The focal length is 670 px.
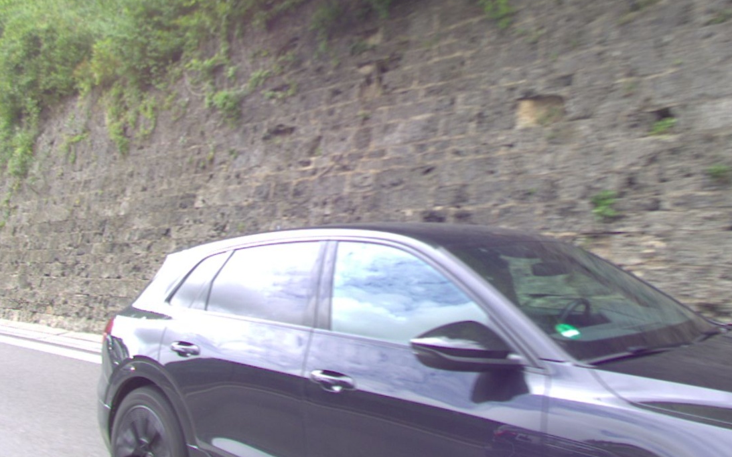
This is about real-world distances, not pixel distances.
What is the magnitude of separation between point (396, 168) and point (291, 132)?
2.33 meters

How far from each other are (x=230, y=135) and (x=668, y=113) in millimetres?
6462

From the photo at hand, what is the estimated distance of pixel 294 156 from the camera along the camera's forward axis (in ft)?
29.8

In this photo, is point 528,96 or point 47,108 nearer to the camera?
point 528,96

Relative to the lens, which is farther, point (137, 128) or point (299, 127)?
point (137, 128)

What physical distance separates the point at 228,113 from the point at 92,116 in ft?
17.0

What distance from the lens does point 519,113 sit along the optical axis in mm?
6833

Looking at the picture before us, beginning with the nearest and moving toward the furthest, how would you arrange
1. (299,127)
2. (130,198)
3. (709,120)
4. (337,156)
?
(709,120) < (337,156) < (299,127) < (130,198)

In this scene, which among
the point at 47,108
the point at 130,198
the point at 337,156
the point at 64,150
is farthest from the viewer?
the point at 47,108

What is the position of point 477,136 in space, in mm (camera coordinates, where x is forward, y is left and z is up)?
(7100, -1189, 946)

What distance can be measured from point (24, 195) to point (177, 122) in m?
6.43

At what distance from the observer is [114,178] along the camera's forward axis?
500 inches

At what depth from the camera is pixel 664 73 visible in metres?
5.88

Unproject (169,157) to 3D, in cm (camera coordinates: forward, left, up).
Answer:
(1142, 334, 116)

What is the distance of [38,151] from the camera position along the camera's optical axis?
51.8 ft

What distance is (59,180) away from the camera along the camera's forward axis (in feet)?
47.4

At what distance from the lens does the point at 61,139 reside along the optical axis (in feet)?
49.0

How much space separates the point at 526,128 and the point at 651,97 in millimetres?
1232

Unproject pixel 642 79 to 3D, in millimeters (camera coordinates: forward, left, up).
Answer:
(6044, -2506, 1314)

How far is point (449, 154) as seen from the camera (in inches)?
289

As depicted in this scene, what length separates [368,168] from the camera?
8.14 metres

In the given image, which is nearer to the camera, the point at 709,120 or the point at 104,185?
the point at 709,120

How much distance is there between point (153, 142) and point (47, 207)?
4.20m
